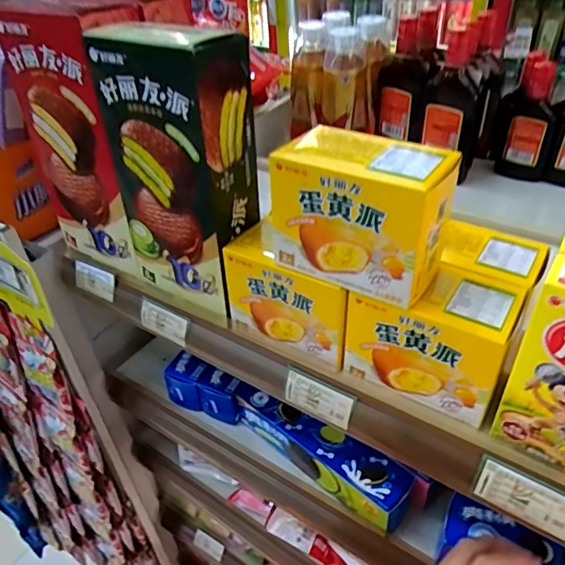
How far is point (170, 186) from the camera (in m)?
0.374
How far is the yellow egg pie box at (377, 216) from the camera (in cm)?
34.1
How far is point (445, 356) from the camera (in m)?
0.330
